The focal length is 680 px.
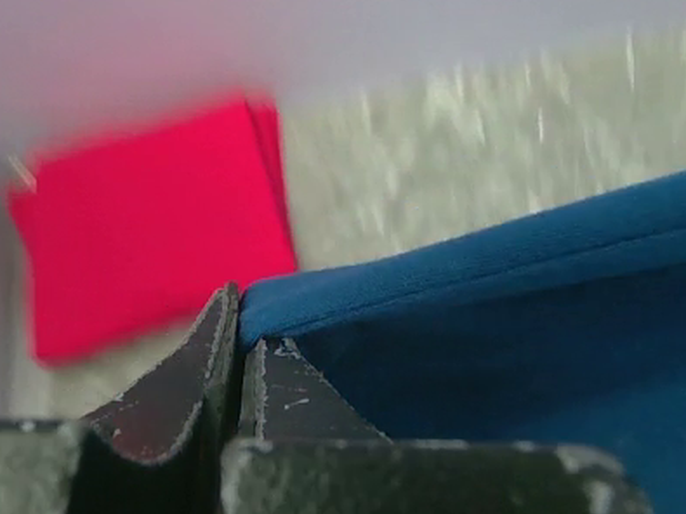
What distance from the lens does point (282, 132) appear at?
709 millimetres

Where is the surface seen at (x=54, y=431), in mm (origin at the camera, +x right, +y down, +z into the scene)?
(-15, 9, 34)

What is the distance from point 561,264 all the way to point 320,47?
1.928 feet

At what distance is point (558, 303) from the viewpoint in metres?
0.159

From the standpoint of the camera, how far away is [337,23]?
0.634m

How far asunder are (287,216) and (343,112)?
5.46 inches

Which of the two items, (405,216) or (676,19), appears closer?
(405,216)

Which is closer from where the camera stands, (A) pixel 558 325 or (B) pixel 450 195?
(A) pixel 558 325

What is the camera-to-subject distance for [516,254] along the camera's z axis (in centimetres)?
10.8

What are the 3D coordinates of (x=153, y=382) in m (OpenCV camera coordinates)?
(-0.026, 0.017, 0.092)

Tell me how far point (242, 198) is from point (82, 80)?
195 mm

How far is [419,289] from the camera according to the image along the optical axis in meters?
0.112

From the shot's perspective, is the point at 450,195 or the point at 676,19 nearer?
the point at 450,195

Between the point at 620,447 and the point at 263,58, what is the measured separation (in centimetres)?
55.6

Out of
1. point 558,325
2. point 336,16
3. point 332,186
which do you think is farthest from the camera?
point 332,186

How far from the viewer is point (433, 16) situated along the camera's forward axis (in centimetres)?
65.1

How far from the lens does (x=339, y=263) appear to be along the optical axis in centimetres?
63.0

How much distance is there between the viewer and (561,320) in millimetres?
160

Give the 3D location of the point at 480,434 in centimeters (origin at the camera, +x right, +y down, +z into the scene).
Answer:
(3.2, 4.2, 16.4)

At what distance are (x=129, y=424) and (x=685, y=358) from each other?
138mm

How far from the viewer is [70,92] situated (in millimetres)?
635

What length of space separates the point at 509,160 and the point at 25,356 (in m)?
0.495

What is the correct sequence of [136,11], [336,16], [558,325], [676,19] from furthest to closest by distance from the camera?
[676,19], [336,16], [136,11], [558,325]
